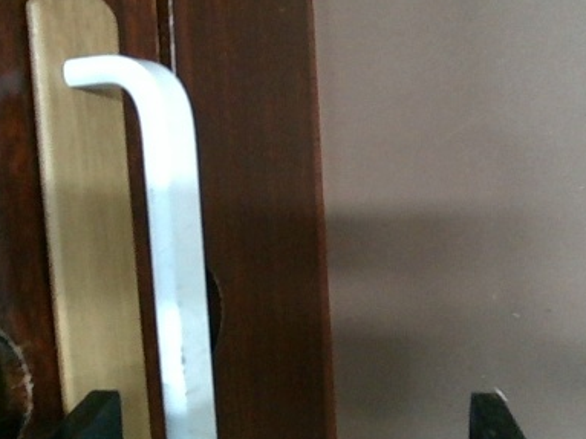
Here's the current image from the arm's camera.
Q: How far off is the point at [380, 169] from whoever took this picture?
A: about 28.2 cm
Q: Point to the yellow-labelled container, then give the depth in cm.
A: yellow-labelled container not visible
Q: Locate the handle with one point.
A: [178, 331]
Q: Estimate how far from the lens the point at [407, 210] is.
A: about 27.8 cm
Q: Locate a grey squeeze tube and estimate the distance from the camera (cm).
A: no grey squeeze tube visible
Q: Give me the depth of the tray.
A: tray not visible
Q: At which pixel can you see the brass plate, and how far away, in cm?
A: [81, 254], 15.0 cm
